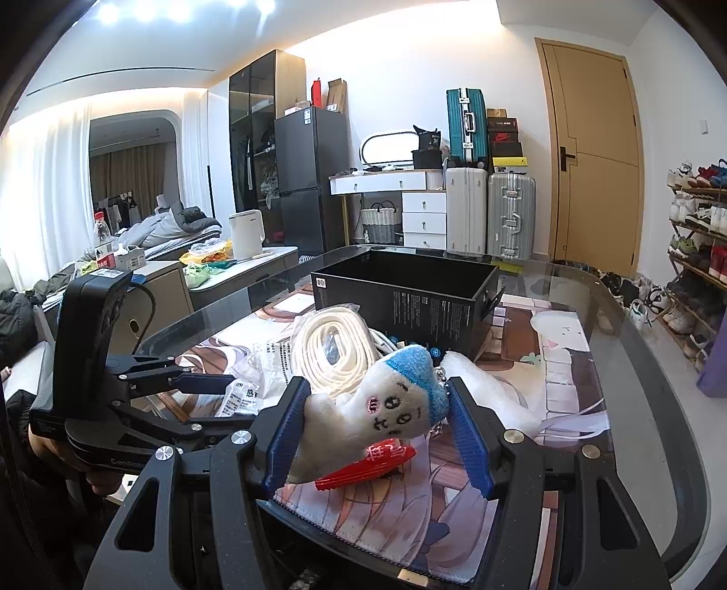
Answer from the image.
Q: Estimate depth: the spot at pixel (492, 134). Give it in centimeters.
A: 162.3
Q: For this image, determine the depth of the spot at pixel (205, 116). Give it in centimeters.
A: 236.6
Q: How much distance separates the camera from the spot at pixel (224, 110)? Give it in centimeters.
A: 228.4
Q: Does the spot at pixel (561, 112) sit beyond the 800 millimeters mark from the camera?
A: yes
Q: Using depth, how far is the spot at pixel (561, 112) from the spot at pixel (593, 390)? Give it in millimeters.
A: 2534
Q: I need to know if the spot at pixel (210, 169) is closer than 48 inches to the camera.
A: no
